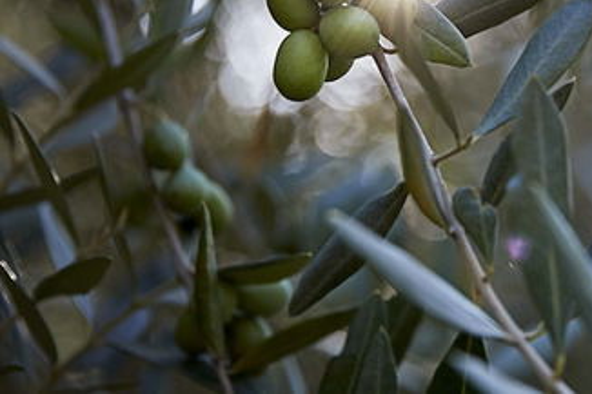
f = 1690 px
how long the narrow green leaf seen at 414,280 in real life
roughly 0.052 m
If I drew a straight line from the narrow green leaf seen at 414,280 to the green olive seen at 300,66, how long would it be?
roughly 0.085 m
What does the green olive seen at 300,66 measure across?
roughly 0.014 m
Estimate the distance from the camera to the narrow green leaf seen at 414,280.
roughly 0.417 m
